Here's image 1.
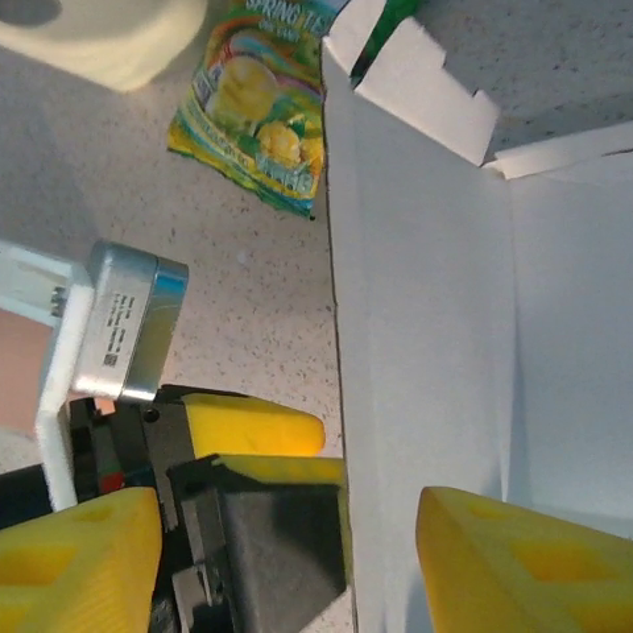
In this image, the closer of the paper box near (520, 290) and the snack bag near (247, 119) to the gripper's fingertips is the paper box.
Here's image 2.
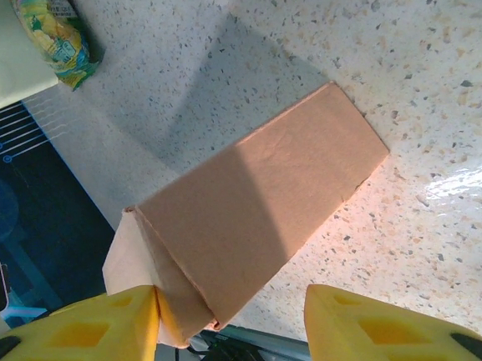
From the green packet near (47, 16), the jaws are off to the right as seen in the photo.
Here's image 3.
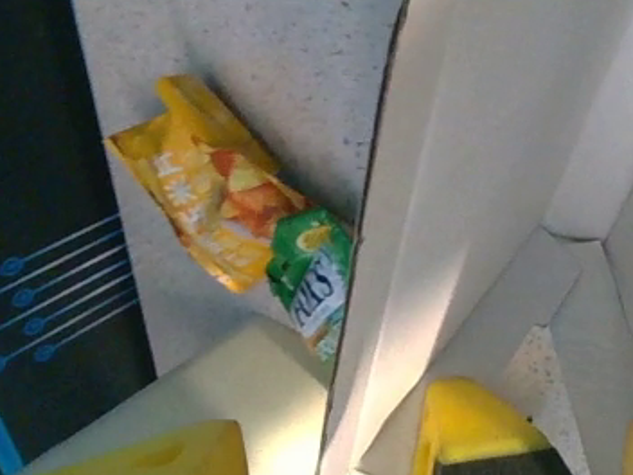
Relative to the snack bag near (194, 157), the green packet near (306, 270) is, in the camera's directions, 65 mm to the right, 63 mm down and 9 mm back.
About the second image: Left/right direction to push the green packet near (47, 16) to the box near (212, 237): right.
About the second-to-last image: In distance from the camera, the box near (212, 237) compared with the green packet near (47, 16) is closer.
